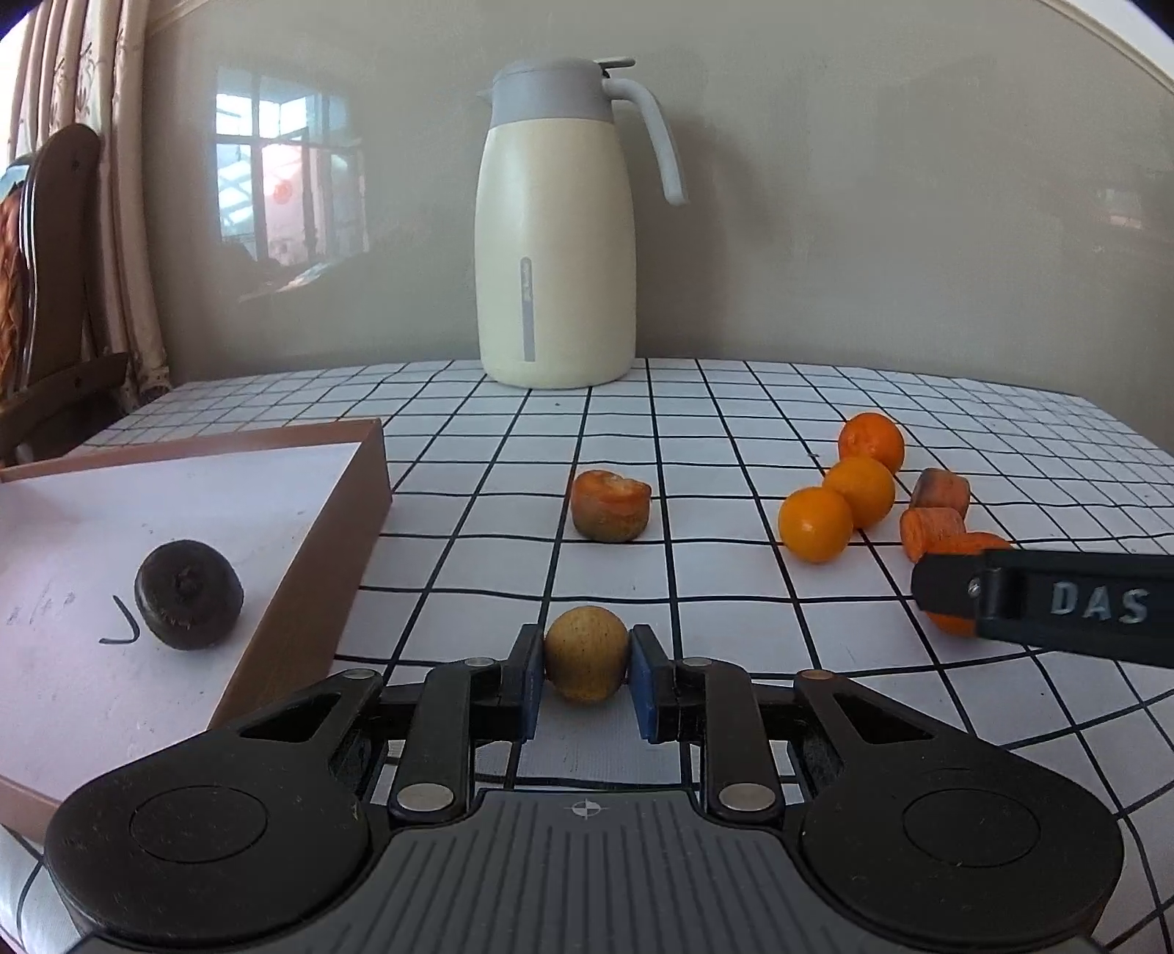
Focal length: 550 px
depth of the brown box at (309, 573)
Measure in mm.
156 mm
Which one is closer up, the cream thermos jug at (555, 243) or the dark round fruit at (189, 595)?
the dark round fruit
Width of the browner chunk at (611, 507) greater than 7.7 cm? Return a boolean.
false
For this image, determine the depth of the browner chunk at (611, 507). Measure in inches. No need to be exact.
9 in
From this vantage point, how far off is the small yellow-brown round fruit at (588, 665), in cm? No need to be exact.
14 cm
